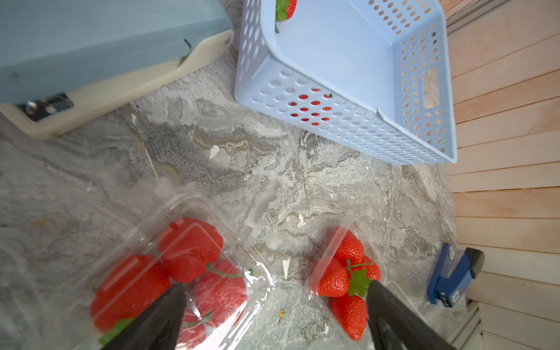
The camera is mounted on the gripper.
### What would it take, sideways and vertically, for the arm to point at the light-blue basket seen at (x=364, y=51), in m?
right 0.149, then up 0.117

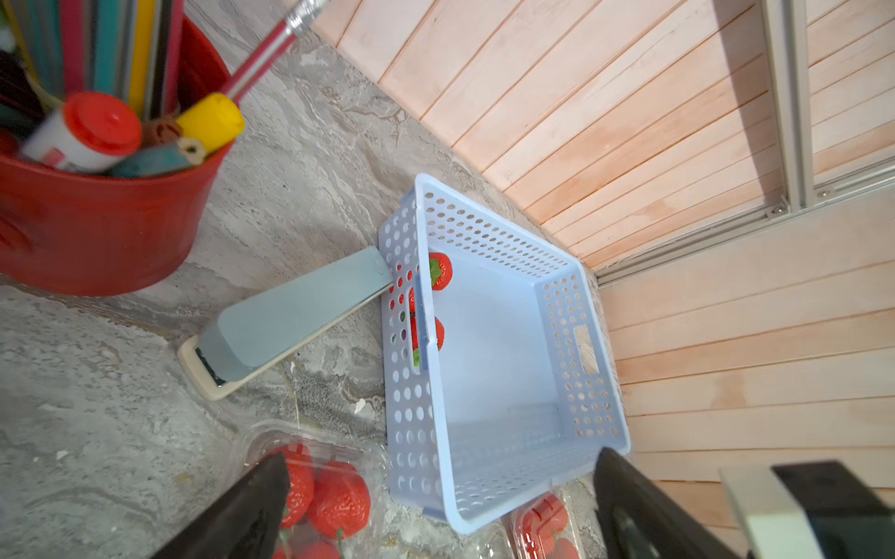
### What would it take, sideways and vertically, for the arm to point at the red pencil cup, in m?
left 0.137, then up 0.049

